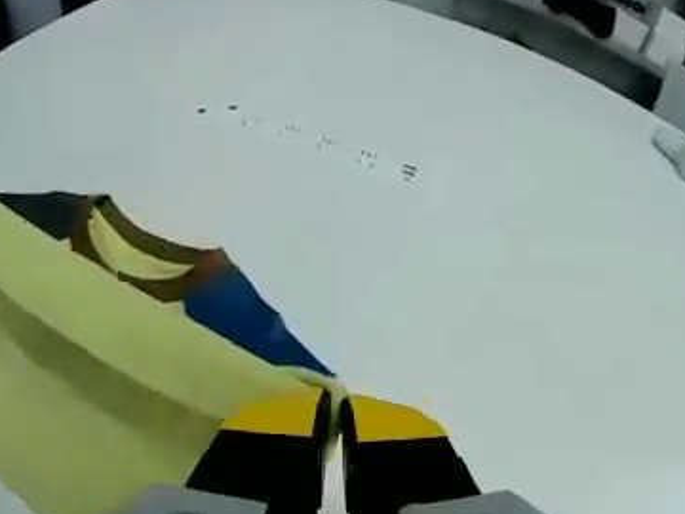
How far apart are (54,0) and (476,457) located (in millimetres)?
2279

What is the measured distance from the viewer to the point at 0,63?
1.334 ft

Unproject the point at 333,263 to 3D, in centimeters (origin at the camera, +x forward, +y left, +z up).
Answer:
(30.0, 0.6, -0.5)

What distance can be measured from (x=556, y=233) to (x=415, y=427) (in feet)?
1.14

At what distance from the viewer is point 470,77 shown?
0.56 m

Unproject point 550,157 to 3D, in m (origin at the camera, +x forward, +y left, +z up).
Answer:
(0.458, -0.271, 0.122)

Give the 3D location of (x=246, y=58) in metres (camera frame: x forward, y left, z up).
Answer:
(0.477, 0.127, 0.263)

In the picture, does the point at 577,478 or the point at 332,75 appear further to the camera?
the point at 332,75

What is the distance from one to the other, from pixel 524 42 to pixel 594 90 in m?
1.62

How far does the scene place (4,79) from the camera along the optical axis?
1.249ft

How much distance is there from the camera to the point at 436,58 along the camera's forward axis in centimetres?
58.1

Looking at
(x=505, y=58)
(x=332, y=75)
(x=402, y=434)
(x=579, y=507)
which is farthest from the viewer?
(x=505, y=58)

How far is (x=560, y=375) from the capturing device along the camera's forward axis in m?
0.27

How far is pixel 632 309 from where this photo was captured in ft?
1.06

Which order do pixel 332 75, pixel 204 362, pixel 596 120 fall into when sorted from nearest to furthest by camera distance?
pixel 204 362
pixel 332 75
pixel 596 120

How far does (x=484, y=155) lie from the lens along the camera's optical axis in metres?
0.43

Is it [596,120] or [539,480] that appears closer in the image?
[539,480]

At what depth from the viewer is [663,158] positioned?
1.841 feet

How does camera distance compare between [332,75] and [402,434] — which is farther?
[332,75]

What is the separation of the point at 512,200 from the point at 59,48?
0.67 m

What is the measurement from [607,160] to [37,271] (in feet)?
2.14

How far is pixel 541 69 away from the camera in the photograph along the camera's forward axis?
665mm

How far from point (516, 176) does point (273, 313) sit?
1.022 feet
